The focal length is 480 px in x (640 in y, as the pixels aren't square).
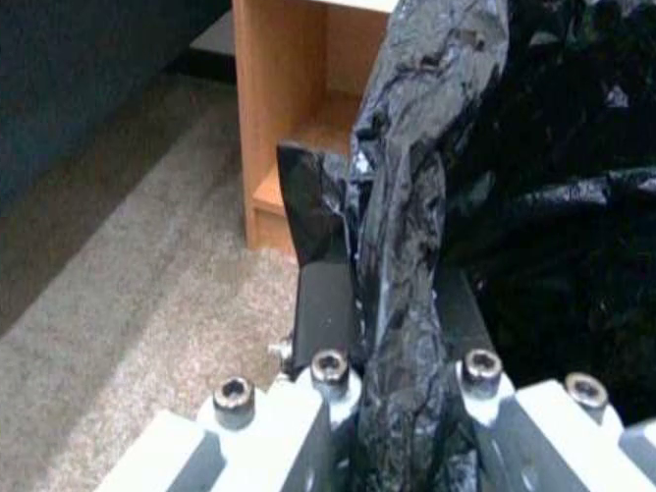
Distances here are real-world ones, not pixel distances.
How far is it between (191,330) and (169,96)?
1.670ft

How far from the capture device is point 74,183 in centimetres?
77.5

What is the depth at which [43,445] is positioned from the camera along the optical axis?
1.603ft

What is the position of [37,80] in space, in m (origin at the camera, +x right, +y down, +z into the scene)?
(-0.260, -0.112, 0.429)

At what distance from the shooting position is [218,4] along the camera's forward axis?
2.362 feet

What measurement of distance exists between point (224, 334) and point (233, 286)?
0.066m

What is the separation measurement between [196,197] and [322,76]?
26.8 cm

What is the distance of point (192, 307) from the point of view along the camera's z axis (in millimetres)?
619

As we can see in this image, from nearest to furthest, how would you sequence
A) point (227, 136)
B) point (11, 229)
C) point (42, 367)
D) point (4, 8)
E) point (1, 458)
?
point (4, 8)
point (1, 458)
point (42, 367)
point (11, 229)
point (227, 136)

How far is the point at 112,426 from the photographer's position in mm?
507

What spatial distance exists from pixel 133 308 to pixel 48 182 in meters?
0.293

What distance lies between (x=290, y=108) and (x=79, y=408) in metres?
0.408

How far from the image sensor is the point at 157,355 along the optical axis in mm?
569

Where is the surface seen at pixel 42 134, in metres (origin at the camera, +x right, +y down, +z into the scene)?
(-0.266, -0.078, 0.446)

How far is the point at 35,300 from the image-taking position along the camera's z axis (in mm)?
613

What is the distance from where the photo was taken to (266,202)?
64.4cm

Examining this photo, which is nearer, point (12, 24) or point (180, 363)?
point (12, 24)

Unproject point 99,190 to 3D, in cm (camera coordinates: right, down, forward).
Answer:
(-36.6, -6.7, 76.7)

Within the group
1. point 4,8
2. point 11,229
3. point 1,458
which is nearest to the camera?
point 4,8

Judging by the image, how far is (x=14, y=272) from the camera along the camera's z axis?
0.642 metres

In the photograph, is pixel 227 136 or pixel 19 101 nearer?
pixel 19 101

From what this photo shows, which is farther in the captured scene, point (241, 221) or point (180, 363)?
point (241, 221)

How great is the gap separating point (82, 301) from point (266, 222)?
9.86 inches
